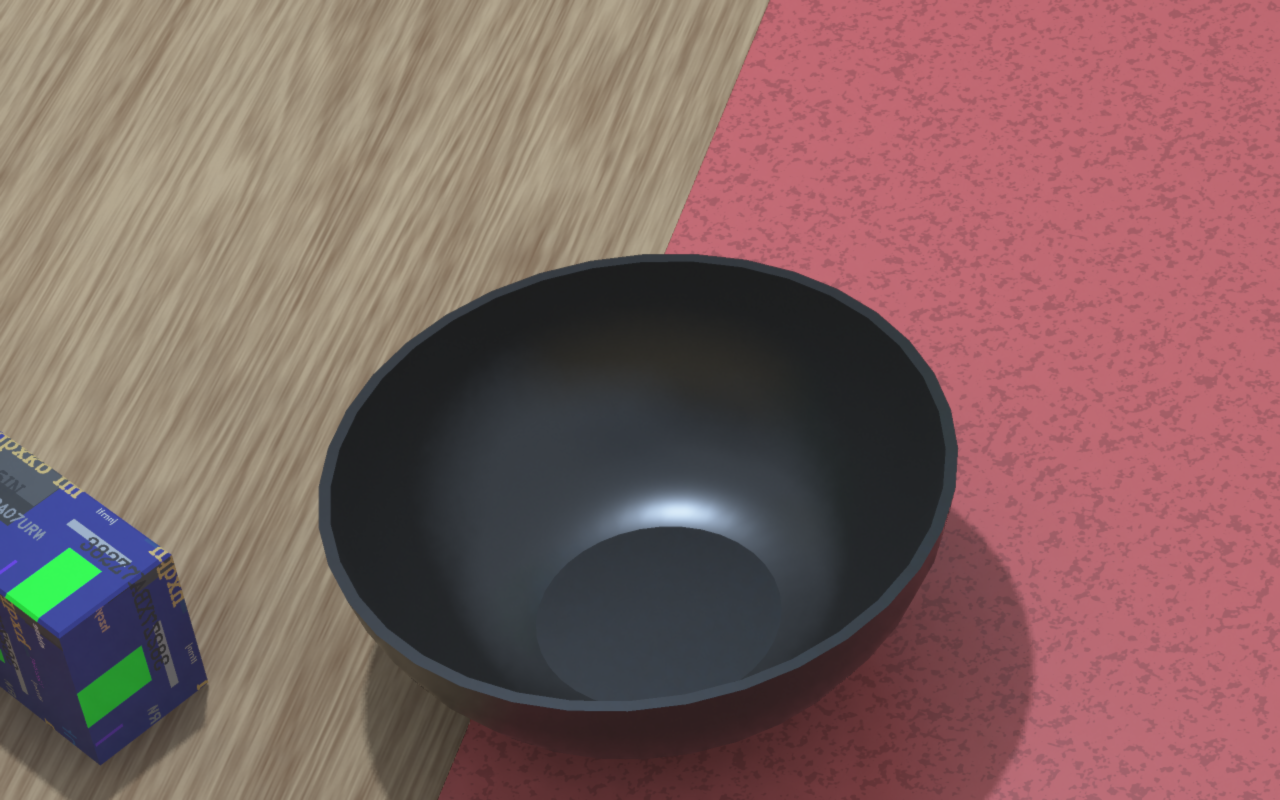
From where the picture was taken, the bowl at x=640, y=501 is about 93 centimeters away.
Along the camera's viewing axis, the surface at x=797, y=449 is 92 centimeters out.
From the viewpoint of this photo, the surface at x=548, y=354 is 93 centimeters away.
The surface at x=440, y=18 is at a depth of 110 centimeters.
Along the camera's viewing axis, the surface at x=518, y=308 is 92 centimeters out.
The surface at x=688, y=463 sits 93 centimeters from the camera.
